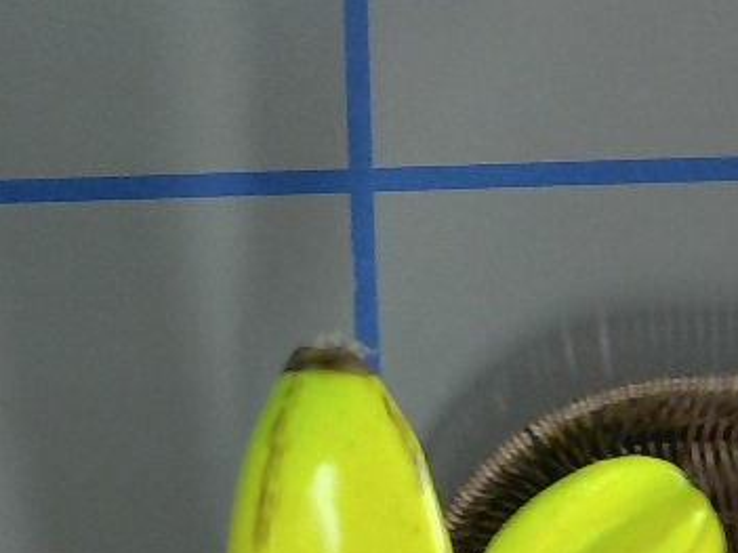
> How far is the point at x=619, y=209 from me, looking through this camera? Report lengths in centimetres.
41.5 cm.
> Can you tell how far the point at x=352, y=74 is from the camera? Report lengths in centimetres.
40.1 cm.
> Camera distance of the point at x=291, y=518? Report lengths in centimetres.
14.3 cm.
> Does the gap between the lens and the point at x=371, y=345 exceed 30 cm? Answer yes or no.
Yes.
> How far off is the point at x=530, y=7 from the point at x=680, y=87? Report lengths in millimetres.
70 mm.
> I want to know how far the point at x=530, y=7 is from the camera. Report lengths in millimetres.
402 mm.
